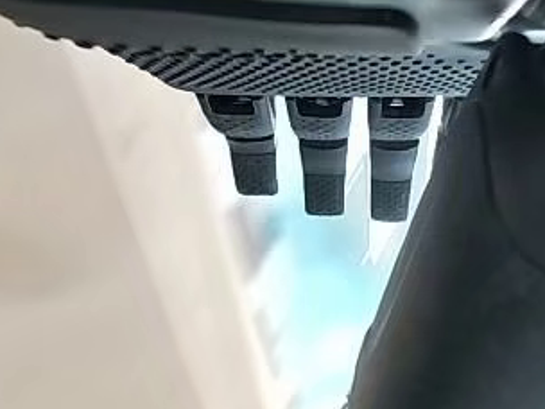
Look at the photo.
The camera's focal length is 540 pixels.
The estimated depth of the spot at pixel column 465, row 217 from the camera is 60 mm.
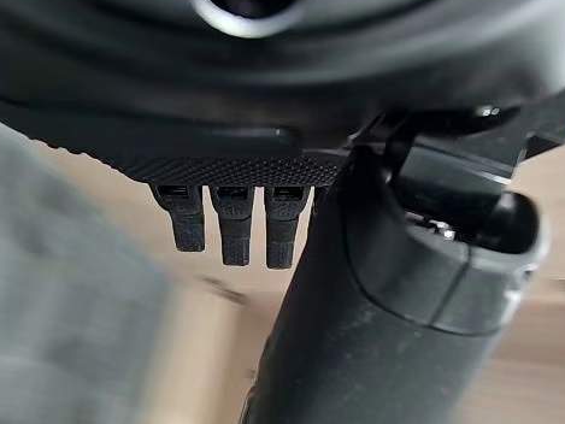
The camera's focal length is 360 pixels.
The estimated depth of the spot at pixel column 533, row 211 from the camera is 60 mm.
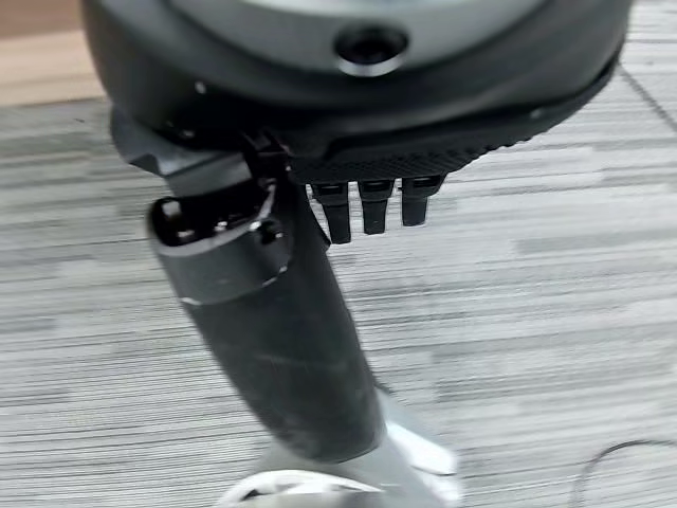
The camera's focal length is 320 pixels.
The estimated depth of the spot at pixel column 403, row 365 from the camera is 569 mm.
